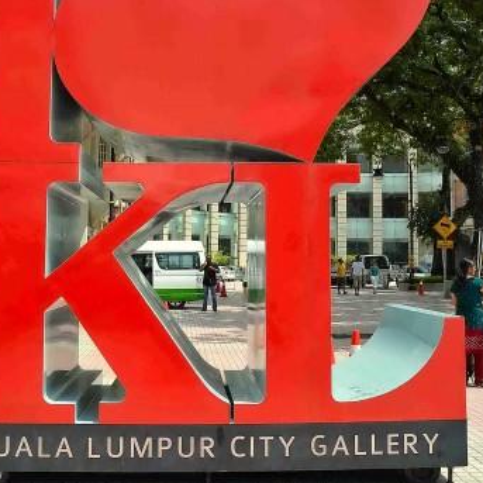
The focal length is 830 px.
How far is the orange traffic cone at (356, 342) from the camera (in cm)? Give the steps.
Edges: (354, 328), (352, 355)
Real size ≈ 31.7 cm
Size in the image = √((354 − 352)² + (355 − 328)²) = 27 px
Depth = focal length × real size / size in the image = 830 × 31.7 / 27 = 974.5 cm
